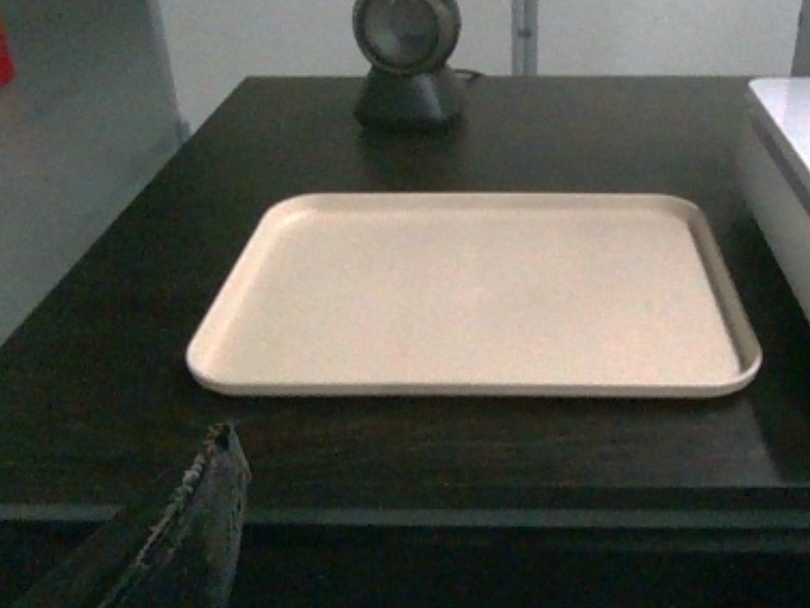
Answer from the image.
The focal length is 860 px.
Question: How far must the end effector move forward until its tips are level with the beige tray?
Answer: Around 14.3 inches.

